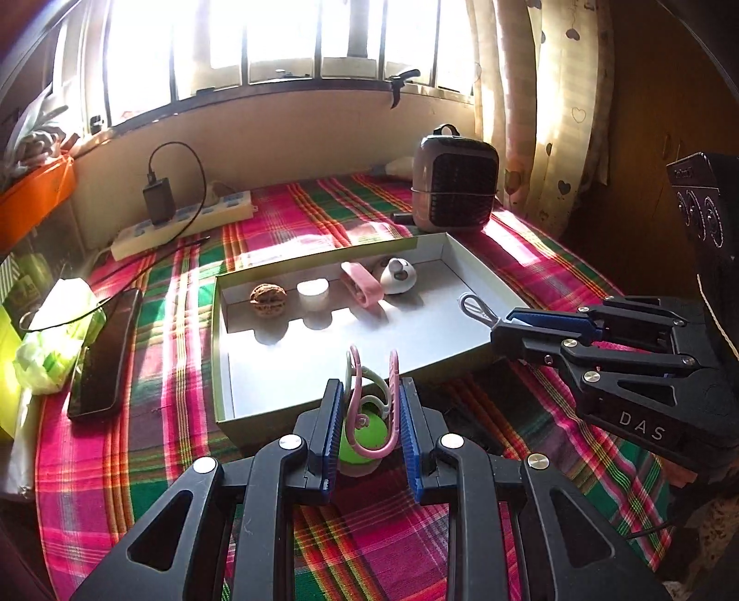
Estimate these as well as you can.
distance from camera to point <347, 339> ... 22.7 centimetres
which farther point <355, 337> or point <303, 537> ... point <355, 337>
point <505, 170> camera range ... 46.4 centimetres
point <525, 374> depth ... 20.7 centimetres
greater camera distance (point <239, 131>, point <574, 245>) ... point <574, 245>
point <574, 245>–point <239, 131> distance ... 110.2 centimetres
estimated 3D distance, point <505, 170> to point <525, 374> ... 44.3 centimetres
